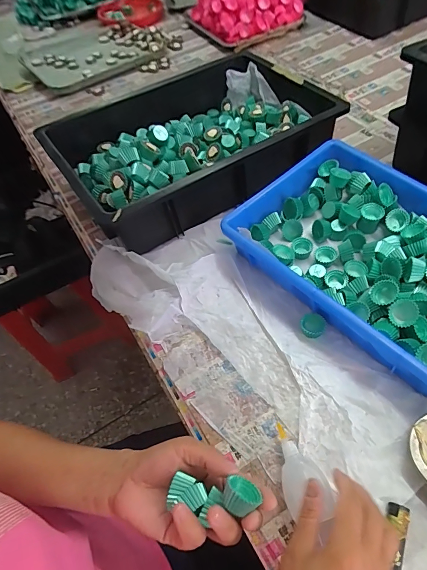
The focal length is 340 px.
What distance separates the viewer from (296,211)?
53.2 cm

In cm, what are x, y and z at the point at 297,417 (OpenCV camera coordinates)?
(9.7, 15.4, 35.9)

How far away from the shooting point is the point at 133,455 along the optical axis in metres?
0.316

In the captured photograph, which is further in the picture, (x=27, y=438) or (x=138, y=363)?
(x=138, y=363)

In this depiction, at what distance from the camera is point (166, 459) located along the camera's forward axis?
292 millimetres

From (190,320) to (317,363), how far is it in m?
0.182

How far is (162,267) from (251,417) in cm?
26.0

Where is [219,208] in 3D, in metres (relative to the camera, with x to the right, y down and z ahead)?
(0.016, -0.116, 0.582)

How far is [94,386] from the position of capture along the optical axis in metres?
1.254

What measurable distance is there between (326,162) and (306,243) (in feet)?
0.461

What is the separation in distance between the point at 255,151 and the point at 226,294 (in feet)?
0.733

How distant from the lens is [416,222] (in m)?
0.463

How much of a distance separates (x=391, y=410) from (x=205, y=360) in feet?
0.761

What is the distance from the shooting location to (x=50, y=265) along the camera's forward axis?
0.883 meters

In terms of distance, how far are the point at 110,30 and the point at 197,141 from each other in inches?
33.60

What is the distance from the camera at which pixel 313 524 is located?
24.4 cm

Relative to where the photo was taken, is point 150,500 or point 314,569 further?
point 150,500

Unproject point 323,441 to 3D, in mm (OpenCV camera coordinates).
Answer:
(120, 173, 336)

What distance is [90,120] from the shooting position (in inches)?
28.79

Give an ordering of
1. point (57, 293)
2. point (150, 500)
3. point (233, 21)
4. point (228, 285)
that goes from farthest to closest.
1. point (57, 293)
2. point (233, 21)
3. point (228, 285)
4. point (150, 500)

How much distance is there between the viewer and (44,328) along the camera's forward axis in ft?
4.831

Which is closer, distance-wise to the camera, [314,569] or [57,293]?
[314,569]

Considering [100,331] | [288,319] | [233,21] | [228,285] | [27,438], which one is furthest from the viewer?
[100,331]
